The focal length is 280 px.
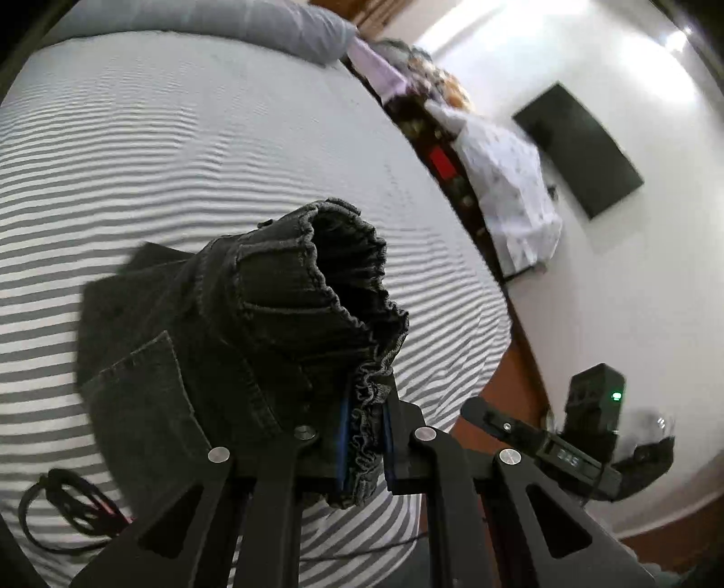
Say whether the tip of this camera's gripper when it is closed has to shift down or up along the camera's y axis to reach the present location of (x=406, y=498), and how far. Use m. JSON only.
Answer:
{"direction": "down", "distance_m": 0.175}

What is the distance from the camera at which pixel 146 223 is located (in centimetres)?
21.6

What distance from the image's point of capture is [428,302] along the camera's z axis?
1.534 feet

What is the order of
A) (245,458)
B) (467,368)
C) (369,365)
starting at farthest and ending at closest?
(467,368) → (369,365) → (245,458)

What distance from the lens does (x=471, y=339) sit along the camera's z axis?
516mm

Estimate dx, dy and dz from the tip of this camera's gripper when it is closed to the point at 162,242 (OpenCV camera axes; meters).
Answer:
(-0.205, -0.100, 0.093)

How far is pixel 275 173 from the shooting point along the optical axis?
0.366m

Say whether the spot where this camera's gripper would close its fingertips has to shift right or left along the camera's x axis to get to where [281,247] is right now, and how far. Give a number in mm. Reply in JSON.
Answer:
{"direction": "left", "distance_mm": 24}

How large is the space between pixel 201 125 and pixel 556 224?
1776 millimetres

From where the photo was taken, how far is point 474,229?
156.9cm

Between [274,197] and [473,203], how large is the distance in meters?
1.488

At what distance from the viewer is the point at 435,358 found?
420 mm

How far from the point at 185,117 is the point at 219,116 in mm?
64

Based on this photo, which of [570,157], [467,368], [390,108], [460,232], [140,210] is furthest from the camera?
[390,108]

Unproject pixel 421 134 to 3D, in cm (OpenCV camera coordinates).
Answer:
(40.1, -119.1, 163.5)

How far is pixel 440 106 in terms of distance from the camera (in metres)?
1.417

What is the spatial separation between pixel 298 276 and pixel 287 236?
13mm

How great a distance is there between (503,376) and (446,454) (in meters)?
1.740

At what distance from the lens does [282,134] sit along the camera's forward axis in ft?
1.375

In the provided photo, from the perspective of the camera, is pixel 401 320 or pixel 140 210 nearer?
pixel 401 320

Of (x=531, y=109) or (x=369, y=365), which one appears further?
(x=531, y=109)

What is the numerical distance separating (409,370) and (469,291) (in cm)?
30.8

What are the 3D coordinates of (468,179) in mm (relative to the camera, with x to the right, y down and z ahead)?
(640, -770, 1488)

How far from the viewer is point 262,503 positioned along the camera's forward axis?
4.6cm

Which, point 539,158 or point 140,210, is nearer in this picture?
point 140,210

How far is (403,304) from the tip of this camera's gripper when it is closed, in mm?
298

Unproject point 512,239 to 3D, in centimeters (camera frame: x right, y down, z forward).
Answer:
(80.7, -35.8, 132.2)
